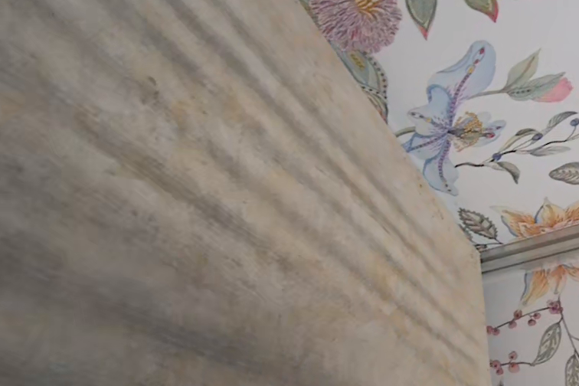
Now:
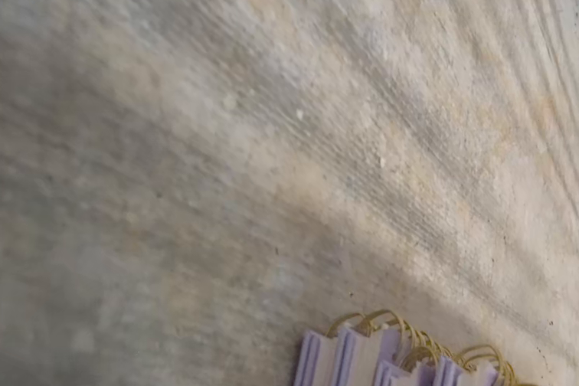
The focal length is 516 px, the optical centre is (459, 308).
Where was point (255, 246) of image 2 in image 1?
out of view
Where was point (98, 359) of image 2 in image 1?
out of view
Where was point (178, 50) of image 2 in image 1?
out of view
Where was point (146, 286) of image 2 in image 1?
out of view
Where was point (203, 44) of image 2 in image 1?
out of view
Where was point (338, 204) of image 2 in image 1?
out of view
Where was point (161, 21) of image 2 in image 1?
out of view
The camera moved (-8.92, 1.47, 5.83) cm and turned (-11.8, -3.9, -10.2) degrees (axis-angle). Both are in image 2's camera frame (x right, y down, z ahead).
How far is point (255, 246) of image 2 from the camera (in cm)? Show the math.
In image 1: out of view, so can't triangulate
Depth by eye ≈ 13.6 cm
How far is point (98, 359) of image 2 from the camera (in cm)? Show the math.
In image 1: out of view, so can't triangulate
Depth by eye ≈ 9.9 cm
